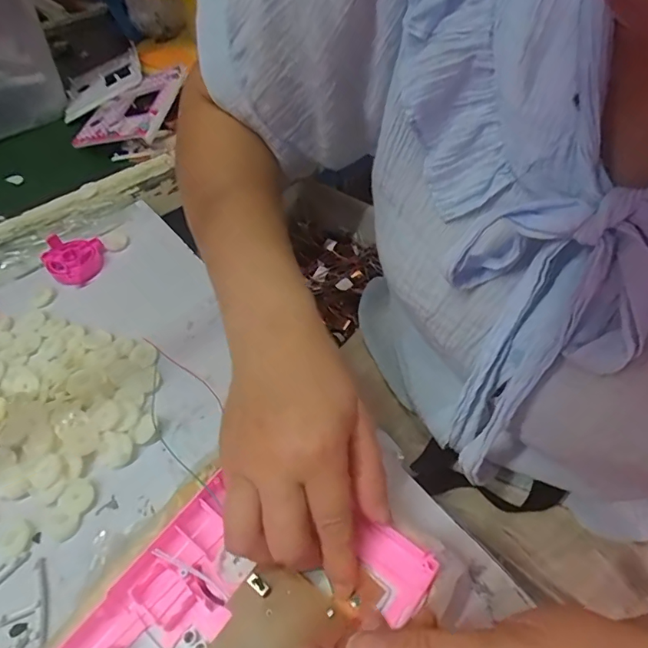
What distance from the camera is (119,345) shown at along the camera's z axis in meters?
0.405

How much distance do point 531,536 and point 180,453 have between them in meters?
0.259

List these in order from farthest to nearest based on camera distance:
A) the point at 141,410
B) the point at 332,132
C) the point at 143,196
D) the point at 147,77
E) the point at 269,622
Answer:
the point at 147,77 → the point at 143,196 → the point at 141,410 → the point at 332,132 → the point at 269,622

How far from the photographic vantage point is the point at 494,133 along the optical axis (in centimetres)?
23.5

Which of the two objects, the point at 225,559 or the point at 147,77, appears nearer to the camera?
the point at 225,559

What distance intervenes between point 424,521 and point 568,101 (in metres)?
0.247

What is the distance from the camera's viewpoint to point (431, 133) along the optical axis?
252 millimetres

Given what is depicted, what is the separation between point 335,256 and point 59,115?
0.487 m

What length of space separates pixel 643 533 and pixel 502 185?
0.257 meters

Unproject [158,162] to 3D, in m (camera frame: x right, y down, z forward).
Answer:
(-0.192, -0.187, 0.563)

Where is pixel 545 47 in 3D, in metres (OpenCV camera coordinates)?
(0.088, -0.110, 0.194)

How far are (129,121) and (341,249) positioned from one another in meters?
0.442

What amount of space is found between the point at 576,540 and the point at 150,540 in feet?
0.939

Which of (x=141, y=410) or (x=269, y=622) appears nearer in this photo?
(x=269, y=622)

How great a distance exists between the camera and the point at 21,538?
315 millimetres

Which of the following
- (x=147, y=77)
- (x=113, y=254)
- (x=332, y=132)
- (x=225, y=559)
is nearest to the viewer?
(x=225, y=559)

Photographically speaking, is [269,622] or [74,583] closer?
[269,622]

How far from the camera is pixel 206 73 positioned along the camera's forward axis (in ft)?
1.099

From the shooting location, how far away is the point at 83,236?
49.8cm

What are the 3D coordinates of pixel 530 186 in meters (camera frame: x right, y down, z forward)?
(0.099, -0.066, 0.233)

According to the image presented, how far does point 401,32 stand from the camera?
242 millimetres

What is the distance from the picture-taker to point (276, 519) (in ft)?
0.762

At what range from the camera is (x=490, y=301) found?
0.263 meters
